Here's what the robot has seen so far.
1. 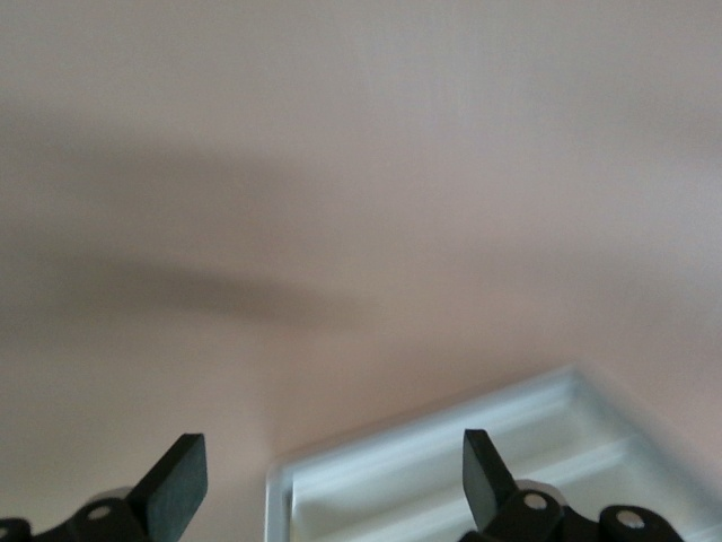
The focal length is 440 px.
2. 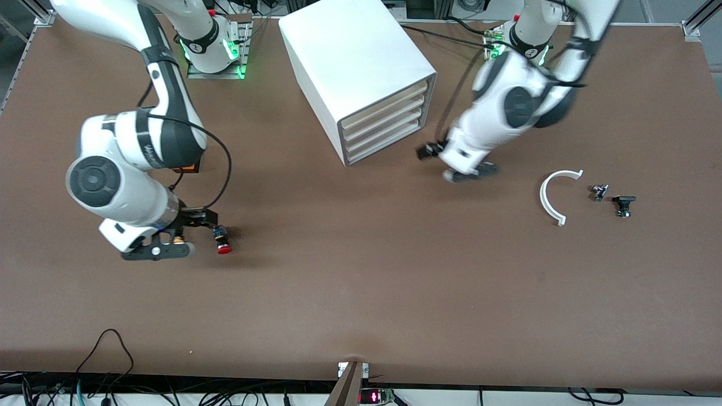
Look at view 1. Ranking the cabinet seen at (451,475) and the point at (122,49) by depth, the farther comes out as the cabinet seen at (451,475).
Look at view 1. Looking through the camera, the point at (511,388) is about 0.389 meters away.
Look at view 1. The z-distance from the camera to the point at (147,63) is 0.257 meters.
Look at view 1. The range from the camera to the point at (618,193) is 0.342 meters.
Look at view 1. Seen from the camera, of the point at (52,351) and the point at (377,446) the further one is the point at (377,446).
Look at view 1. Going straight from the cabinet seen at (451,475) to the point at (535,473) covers 0.066 meters.
